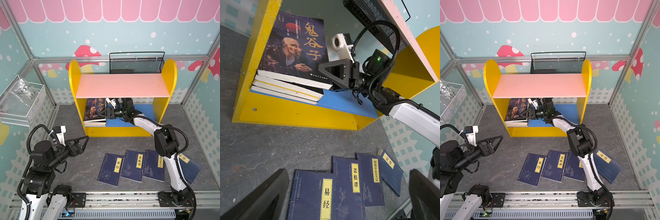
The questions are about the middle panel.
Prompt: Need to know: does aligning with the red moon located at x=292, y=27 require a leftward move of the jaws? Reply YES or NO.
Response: YES.

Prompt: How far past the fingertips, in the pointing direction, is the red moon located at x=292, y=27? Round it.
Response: Along the tool axis, the red moon located at x=292, y=27 sits beyond the tool tip by 0.30 m.

